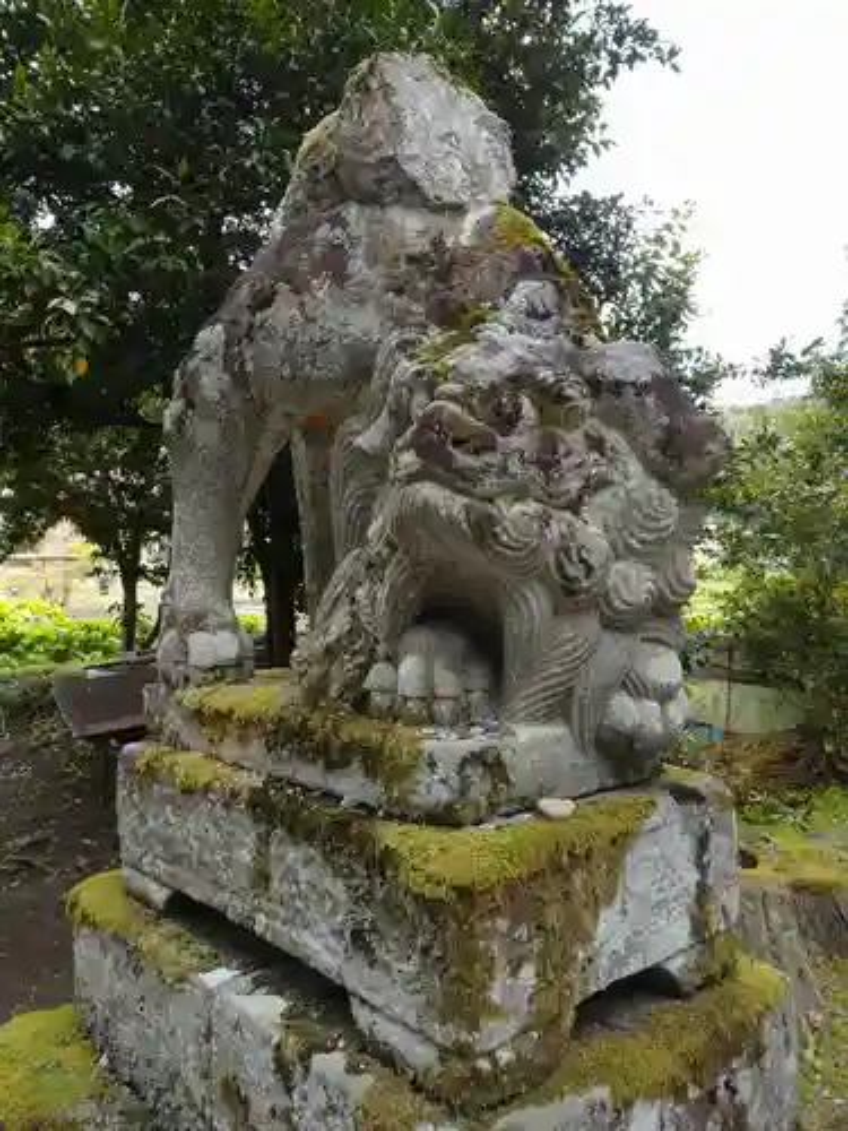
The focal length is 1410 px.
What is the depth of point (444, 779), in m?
1.526
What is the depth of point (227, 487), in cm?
215.8
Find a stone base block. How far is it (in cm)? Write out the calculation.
Pixel: (444, 905)
Endpoints: (123, 856), (724, 946)
Apparent size = sqrt((724 - 123)^2 + (946 - 856)^2) = 608 px
Actual size: about 67.2 cm
Distance = focal length * actual size / apparent size = 1410 * 67.2 / 608 = 155.8 cm
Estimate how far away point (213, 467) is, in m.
2.138
